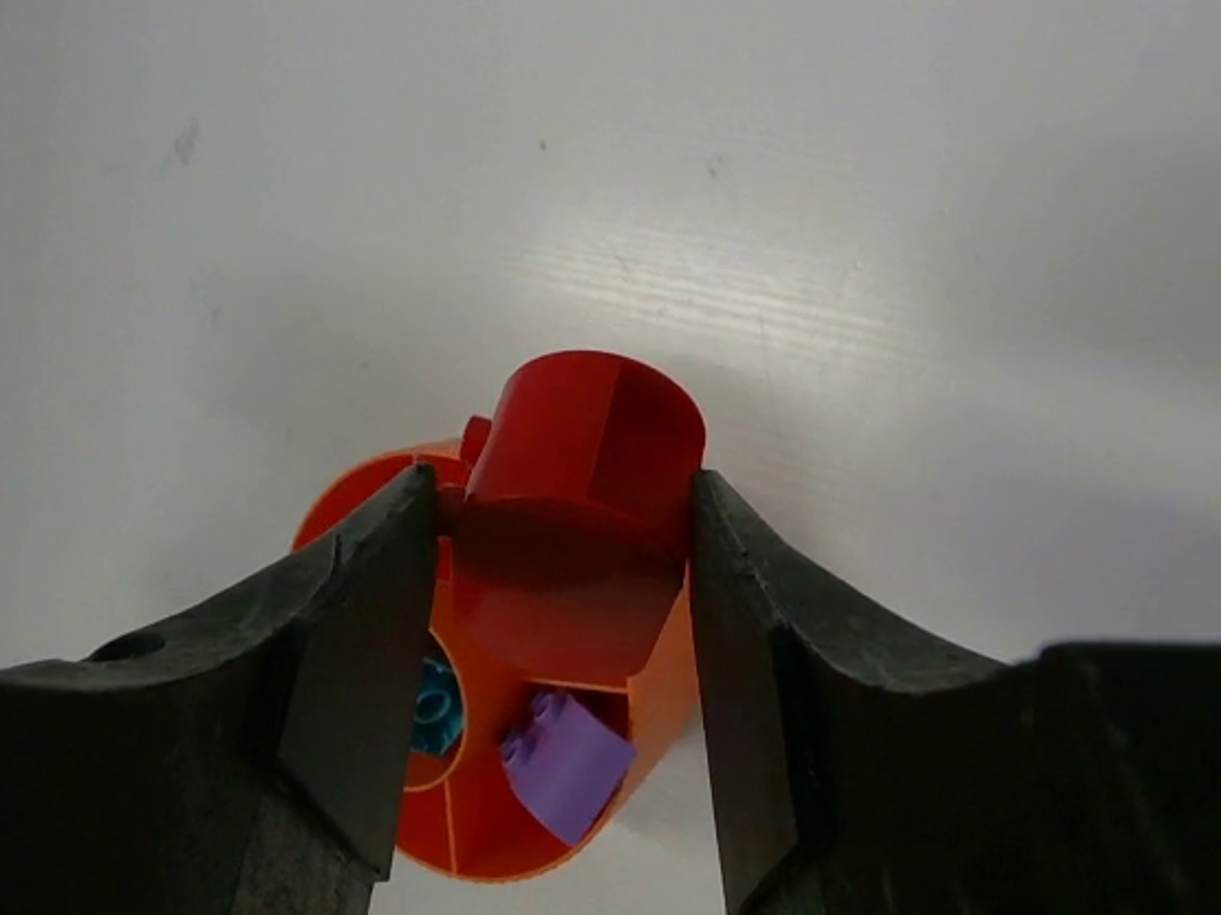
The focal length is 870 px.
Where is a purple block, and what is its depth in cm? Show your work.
Location: (567, 761)
Opposite edges: (527, 809), (596, 717)
Size in pixels = sqrt((596 - 527)**2 + (809 - 717)**2) = 115 px
Physical size ~ 3.3 cm
Depth = focal length * physical size / size in pixels = 870 * 3.3 / 115 = 25.0 cm
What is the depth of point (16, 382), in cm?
58.5
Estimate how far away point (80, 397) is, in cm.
54.9
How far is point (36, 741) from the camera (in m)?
0.047
